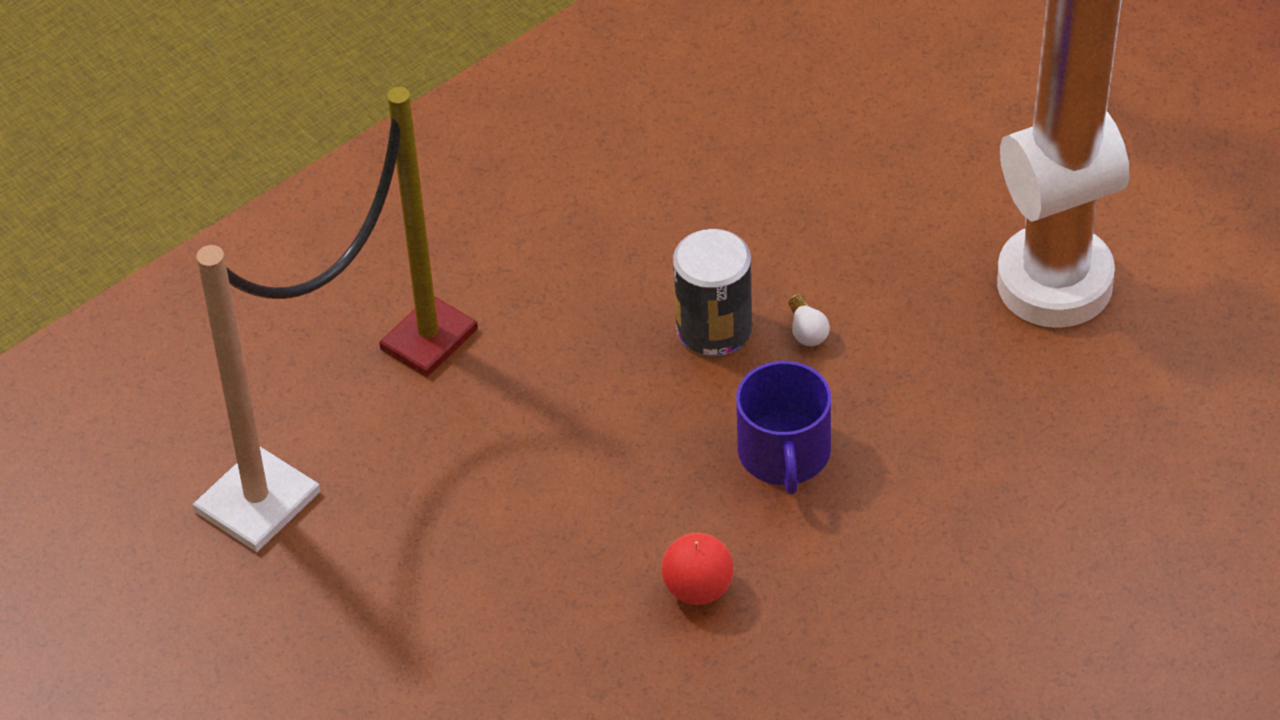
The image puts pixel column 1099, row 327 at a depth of 3.55m.
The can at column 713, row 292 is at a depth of 3.47m.
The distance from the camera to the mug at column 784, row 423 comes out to 3.48m.
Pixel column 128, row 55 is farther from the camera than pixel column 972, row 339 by 1.31m.
